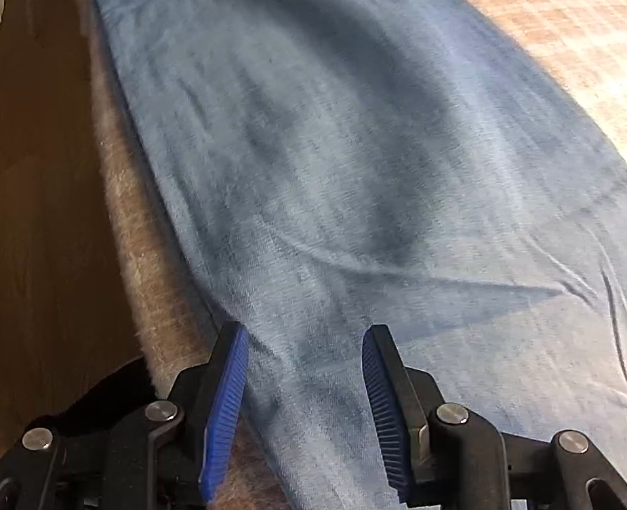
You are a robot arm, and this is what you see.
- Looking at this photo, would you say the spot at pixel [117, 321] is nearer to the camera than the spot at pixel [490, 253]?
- no
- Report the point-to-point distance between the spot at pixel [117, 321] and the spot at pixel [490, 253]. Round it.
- approx 0.53m
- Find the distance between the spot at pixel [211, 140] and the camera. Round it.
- Around 0.17m.
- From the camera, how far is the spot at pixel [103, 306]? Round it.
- Close to 0.55m.
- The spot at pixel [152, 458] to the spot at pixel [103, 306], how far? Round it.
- About 0.56m apart.
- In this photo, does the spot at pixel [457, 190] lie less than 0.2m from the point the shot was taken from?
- yes
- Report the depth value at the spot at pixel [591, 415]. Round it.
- Close to 0.13m.
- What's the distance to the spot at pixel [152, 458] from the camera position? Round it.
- Its depth is about 0.07m.
